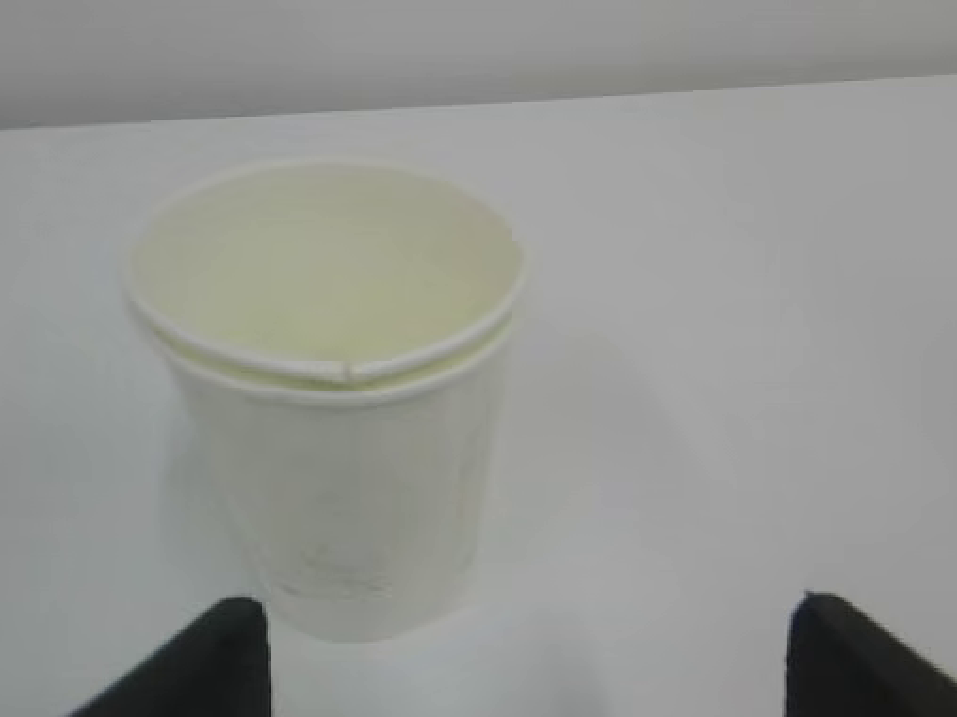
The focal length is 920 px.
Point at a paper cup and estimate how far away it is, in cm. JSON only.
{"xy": [343, 414], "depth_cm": 14.7}
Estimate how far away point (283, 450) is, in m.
0.155
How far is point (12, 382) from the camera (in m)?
0.266
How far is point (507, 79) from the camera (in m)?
0.448
